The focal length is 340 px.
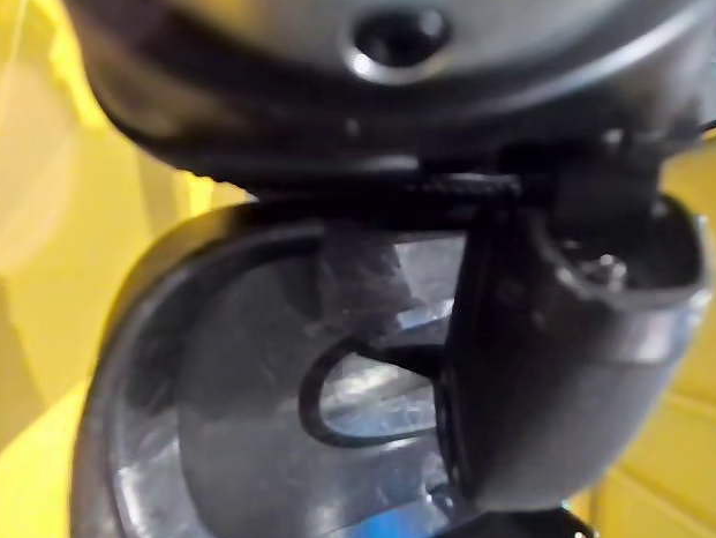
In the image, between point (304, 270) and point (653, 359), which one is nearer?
point (653, 359)

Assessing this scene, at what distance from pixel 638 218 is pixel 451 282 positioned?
4.5 cm

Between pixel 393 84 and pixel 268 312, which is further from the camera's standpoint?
pixel 268 312

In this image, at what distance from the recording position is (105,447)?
0.243 feet

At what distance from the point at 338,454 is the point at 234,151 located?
0.091 metres

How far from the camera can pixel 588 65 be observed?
0.135ft

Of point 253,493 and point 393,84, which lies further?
point 253,493

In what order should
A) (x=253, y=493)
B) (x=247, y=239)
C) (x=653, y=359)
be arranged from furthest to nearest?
(x=253, y=493) > (x=247, y=239) > (x=653, y=359)

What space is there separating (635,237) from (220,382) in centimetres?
8.9

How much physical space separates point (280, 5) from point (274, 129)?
14mm

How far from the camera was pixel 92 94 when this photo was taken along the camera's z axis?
0.058 metres

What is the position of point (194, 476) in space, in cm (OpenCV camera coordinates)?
(-4.1, 5.2, 8.6)

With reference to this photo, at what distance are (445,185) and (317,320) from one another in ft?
0.156

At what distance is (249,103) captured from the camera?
0.161 ft

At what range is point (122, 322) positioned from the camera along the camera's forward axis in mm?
71

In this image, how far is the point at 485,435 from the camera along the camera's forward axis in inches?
2.33

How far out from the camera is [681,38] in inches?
1.52

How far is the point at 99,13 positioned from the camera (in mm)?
45

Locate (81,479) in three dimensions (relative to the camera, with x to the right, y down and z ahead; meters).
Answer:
(-0.058, 0.044, 0.073)

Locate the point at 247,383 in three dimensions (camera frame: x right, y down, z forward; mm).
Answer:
(-28, 30, 89)

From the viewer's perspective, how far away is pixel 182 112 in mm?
52

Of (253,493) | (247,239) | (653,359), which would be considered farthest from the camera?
(253,493)

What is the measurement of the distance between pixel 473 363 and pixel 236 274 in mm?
52
